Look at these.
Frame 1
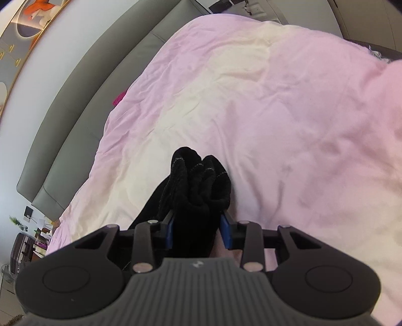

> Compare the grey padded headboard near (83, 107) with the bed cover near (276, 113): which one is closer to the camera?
bed cover
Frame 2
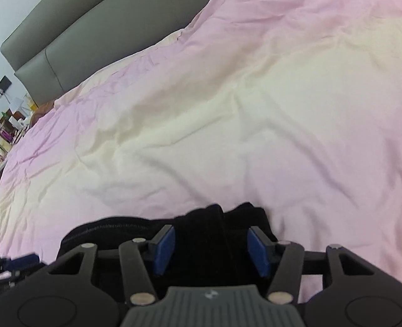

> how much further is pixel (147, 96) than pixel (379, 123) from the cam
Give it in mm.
172
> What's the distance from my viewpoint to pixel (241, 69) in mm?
376
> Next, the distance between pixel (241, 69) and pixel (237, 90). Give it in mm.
46
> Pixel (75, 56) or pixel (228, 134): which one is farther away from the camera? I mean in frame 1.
pixel (75, 56)
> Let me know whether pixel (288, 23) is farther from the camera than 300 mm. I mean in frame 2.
Yes.
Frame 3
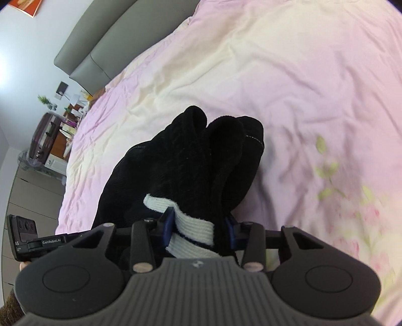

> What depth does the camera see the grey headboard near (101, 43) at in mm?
828
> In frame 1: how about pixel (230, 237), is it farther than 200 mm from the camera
No.
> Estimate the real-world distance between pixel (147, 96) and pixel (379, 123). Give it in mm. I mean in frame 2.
361
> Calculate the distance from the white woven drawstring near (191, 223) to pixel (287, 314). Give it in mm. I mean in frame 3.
87
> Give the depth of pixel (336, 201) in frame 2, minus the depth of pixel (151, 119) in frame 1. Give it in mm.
-313
